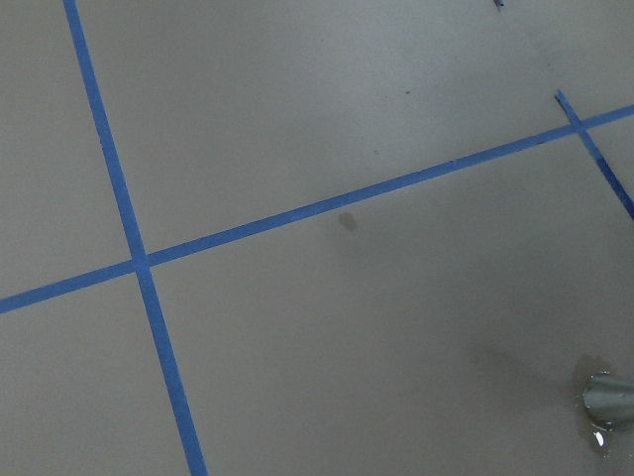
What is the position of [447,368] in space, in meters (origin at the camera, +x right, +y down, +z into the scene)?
(0.095, 0.094, 0.338)

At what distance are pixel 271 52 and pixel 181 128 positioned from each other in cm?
11.2

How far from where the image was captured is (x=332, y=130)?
1.298 feet

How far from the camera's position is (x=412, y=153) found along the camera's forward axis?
39.8 cm

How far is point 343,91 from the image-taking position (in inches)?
16.18

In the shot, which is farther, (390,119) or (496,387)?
(390,119)

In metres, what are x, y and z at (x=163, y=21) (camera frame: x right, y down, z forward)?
(-0.138, -0.197, 0.414)

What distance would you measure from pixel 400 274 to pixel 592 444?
7.22 inches

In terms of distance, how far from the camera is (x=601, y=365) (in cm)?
35.3

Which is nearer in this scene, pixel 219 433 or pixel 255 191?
pixel 219 433

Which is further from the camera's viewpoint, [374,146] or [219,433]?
[374,146]

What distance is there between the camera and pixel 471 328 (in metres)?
0.350

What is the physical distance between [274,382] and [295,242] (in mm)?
105

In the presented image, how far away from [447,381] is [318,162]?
19.8 centimetres

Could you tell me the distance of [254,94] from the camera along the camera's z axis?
39.9 cm

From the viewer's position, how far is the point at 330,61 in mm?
421

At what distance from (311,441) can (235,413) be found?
5.5cm

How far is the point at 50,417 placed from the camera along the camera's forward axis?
0.296 meters

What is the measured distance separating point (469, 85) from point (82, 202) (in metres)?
0.349

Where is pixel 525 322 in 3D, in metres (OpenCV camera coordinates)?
(0.161, 0.064, 0.357)

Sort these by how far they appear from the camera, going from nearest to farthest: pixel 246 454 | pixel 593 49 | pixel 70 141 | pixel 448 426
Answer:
pixel 246 454 < pixel 448 426 < pixel 70 141 < pixel 593 49

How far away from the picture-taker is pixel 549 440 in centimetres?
32.9

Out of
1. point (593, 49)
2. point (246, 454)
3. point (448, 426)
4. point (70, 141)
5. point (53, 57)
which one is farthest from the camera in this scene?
point (593, 49)
